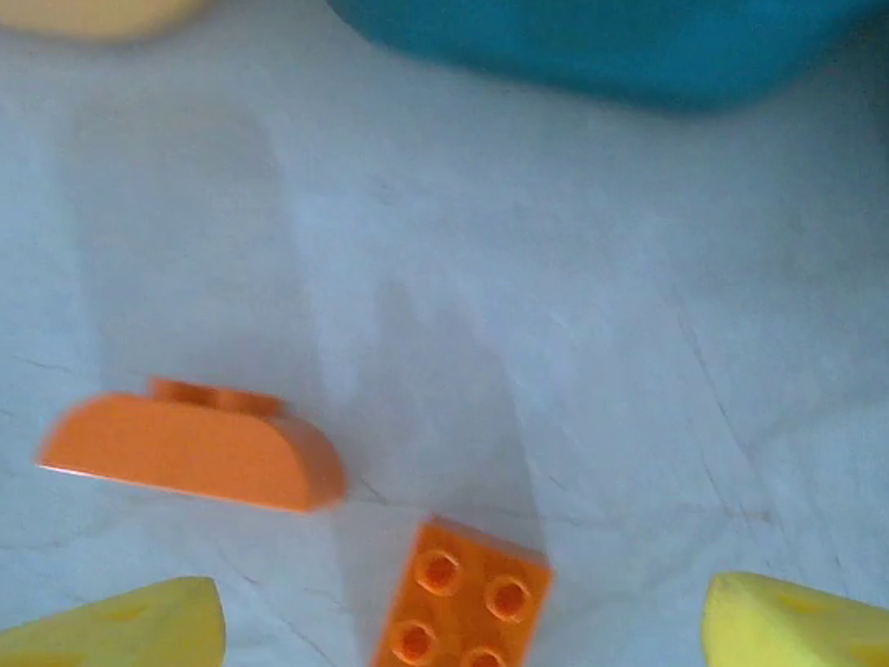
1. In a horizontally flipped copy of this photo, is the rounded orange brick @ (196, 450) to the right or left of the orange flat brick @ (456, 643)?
Right.
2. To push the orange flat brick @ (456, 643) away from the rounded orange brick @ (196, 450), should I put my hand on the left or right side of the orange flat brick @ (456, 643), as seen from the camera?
Left.
